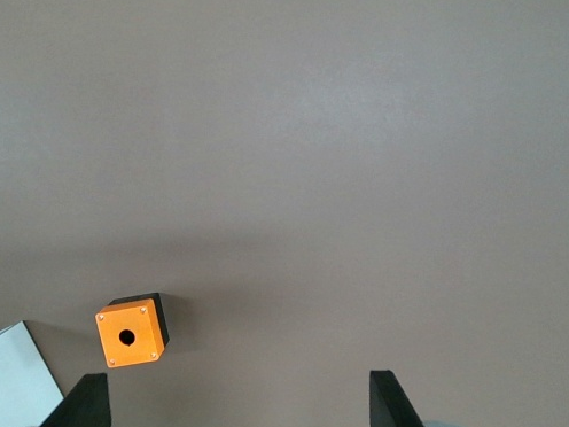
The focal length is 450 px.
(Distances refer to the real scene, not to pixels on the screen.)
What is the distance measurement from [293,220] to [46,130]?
1.217 ft

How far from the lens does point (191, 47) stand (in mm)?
599

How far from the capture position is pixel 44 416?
0.596 meters

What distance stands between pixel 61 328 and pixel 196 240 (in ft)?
0.814

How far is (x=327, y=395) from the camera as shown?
2.188 ft

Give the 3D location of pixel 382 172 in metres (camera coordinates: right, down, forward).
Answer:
(0.136, -0.057, 0.623)

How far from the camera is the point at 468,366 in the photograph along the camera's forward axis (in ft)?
2.170

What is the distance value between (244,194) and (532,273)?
42.7 cm

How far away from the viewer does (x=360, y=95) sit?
609 millimetres

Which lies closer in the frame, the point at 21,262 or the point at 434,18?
the point at 434,18

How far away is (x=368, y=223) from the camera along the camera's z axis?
633 millimetres

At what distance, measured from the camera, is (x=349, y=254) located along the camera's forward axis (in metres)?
0.638

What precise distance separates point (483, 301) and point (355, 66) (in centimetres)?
38.1

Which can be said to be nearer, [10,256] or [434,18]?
[434,18]

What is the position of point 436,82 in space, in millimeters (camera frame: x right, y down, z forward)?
(205, -178, 607)

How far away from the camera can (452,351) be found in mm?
658

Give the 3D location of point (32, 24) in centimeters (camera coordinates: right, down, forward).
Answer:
(-34.5, -25.9, 59.3)

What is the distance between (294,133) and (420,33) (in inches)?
8.41

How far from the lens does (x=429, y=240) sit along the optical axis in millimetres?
636

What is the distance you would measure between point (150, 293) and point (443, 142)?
467 mm
